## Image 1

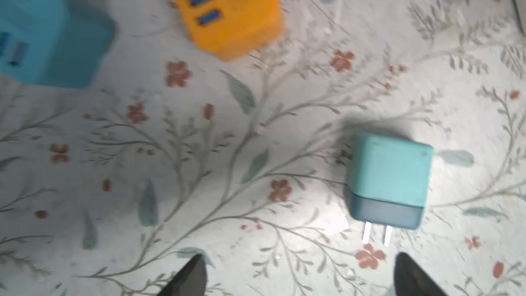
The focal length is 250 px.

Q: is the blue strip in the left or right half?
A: left
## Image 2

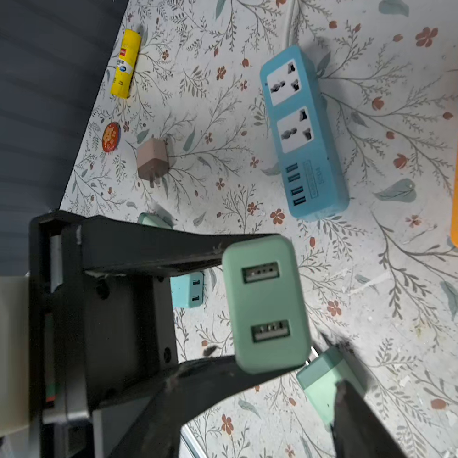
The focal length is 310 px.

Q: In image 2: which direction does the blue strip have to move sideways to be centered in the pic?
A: left
